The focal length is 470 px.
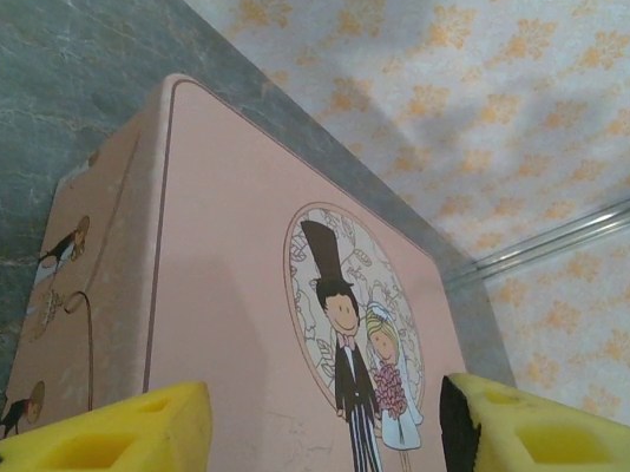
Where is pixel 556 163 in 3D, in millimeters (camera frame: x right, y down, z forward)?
(347, -104, 655)

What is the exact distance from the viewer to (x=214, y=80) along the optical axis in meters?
0.368

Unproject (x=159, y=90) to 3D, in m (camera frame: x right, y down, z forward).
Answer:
(-0.058, -0.055, 0.174)

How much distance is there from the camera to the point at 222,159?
18.2cm

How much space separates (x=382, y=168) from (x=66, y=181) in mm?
466

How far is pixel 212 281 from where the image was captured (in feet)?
0.496

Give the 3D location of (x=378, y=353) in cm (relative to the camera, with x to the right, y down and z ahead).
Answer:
(3.0, 5.5, 22.0)

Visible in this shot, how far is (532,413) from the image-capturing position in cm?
7.2

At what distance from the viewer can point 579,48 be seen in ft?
1.633

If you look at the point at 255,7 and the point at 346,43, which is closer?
the point at 255,7

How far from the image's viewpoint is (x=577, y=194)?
2.360 ft

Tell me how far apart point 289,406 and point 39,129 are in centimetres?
17.7

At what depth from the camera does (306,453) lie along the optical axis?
0.154 meters

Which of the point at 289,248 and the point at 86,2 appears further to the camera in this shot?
the point at 86,2

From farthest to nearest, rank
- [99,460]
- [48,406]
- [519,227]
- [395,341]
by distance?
1. [519,227]
2. [395,341]
3. [48,406]
4. [99,460]

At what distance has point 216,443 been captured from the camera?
12.7cm

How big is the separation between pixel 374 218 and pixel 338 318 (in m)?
0.098

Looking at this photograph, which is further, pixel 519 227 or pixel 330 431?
pixel 519 227

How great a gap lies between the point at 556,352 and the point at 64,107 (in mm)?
774

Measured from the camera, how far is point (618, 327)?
70.5 cm

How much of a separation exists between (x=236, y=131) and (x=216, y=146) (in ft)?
0.065

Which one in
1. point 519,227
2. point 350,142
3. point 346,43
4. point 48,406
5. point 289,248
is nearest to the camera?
point 48,406

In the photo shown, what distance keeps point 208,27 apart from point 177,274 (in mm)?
323
